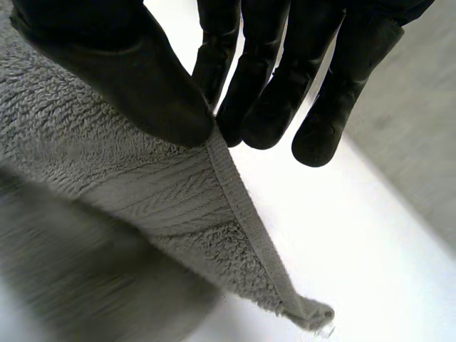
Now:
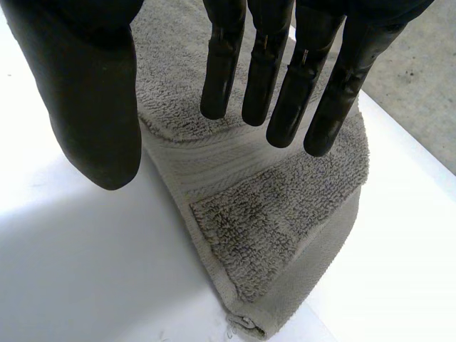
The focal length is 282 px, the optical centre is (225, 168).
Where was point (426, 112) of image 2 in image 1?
[398, 157]
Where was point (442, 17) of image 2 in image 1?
[413, 70]
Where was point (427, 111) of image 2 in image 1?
[399, 156]
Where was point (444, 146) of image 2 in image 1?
[414, 191]
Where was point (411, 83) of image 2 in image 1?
[385, 128]
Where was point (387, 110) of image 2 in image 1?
[363, 152]
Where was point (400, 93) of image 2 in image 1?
[375, 137]
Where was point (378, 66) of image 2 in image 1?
[355, 109]
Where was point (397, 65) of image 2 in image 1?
[373, 110]
